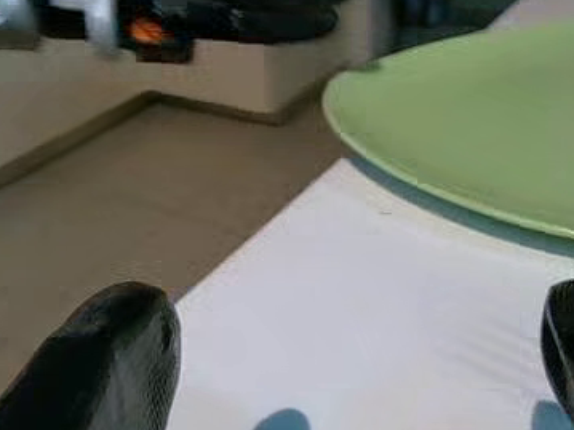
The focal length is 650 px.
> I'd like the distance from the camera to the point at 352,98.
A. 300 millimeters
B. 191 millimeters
A
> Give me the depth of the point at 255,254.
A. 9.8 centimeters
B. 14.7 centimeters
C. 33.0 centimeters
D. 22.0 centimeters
D
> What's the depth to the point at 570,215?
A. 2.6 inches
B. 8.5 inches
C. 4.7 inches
B
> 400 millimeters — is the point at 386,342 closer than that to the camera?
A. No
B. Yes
B
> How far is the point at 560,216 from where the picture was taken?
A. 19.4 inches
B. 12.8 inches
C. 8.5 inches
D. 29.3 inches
C
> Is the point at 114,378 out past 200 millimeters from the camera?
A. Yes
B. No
B
